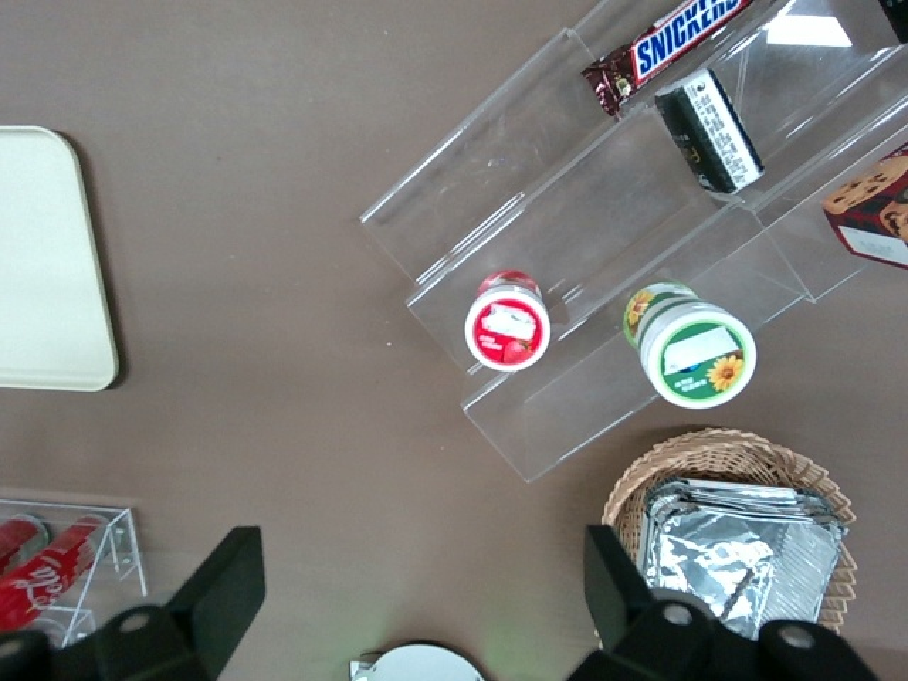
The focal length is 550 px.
Prompt: In a left-right flipped copy of this picture, which side would the red lid be on relative to the green gum, right or left?
[A] right [B] left
Response: A

Prompt: If the green gum were moved farther out on its current side of the gripper, which way would it go in the image, right or left?
[A] right [B] left
Response: A

